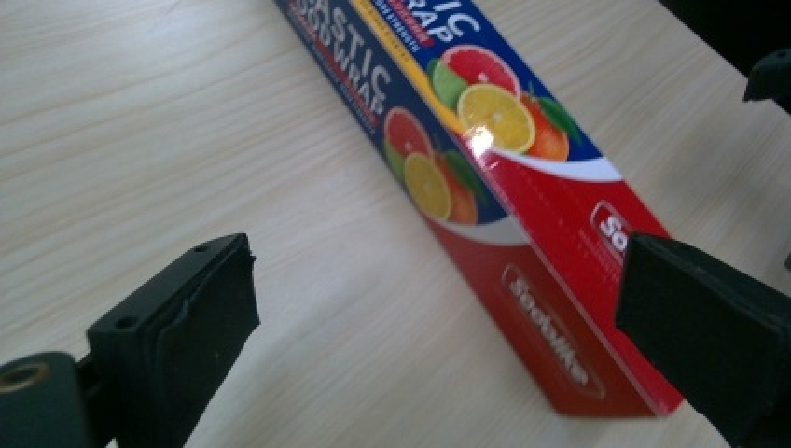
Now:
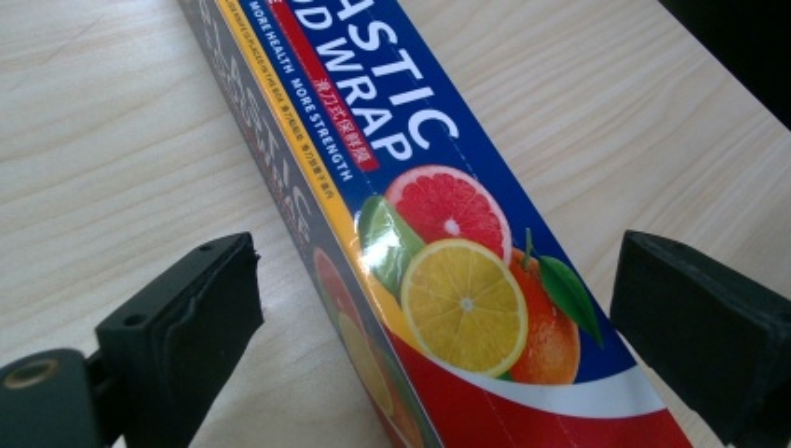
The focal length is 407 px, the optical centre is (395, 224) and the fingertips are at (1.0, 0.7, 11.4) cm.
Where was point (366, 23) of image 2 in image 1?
out of view
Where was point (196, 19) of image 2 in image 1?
out of view
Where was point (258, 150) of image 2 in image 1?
[333, 62]
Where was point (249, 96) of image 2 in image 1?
[335, 15]
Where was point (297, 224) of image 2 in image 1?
[370, 105]
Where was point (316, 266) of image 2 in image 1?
[386, 130]
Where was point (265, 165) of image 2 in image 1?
[340, 71]
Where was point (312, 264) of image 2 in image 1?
[384, 130]
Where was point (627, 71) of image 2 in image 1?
[592, 16]
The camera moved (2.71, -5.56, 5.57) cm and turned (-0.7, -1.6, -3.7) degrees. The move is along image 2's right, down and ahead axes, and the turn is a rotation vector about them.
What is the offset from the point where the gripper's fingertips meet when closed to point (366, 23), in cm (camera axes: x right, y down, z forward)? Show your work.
Match in image 1: out of view, so can't triangulate
Depth by eye ~ 12.0 cm
Right of the camera = (x - centre x) * depth / focal length = (366 - 395) * 12.0 / 407 = -0.9 cm
Down from the camera = (y - centre y) * depth / focal length = (23 - 224) * 12.0 / 407 = -5.9 cm
Offset = (right, down, depth) - fingertips = (-0.9, -5.9, 12.0) - (1.0, 0.7, 11.4) = (-1.9, -6.6, 0.6) cm
Is that point where the fingertips would close? no
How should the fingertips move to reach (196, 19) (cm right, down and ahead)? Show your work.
Match in image 1: out of view, so can't triangulate
Depth by eye ~ 15.0 cm
Right of the camera = (x - centre x) * depth / focal length = (196 - 395) * 15.0 / 407 = -7.3 cm
Down from the camera = (y - centre y) * depth / focal length = (19 - 224) * 15.0 / 407 = -7.6 cm
Offset = (right, down, depth) - fingertips = (-7.3, -7.6, 15.0) - (1.0, 0.7, 11.4) = (-8.3, -8.3, 3.6) cm
Is that point where the fingertips would close? no
